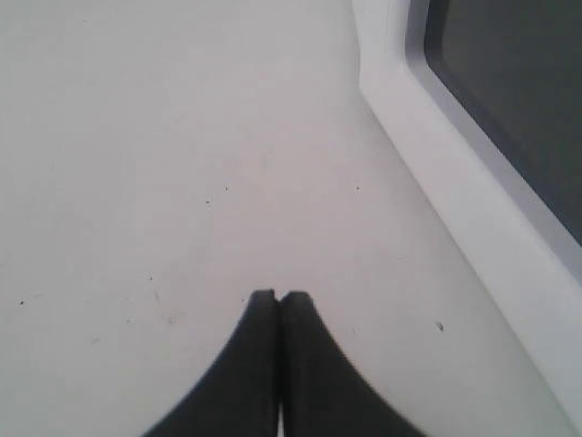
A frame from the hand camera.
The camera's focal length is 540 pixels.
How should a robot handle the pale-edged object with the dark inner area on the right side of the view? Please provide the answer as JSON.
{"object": "pale-edged object with a dark inner area", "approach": "move slowly towards the pale edge", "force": "gentle", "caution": "avoid scraping the surrounding pale surface, and confirm whether the object can move before pulling or lifting it"}
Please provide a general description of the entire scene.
The view is mostly filled by a plain, pale surface marked with a few small dark specks and scuffs. On the right is part of an object with a smooth white border around a dark grey area. Two black gripper fingers extend into the view from the bottom, and they do not appear to be holding anything.
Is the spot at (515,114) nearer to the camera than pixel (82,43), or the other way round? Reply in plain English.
That would be the spot at (515,114).
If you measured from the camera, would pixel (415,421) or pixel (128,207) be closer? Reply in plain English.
Going with pixel (415,421).
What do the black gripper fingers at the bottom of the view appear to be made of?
They appear to be made of a matte black plastic or rubber-like material.
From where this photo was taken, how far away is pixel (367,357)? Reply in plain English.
Roughly 250 mm.
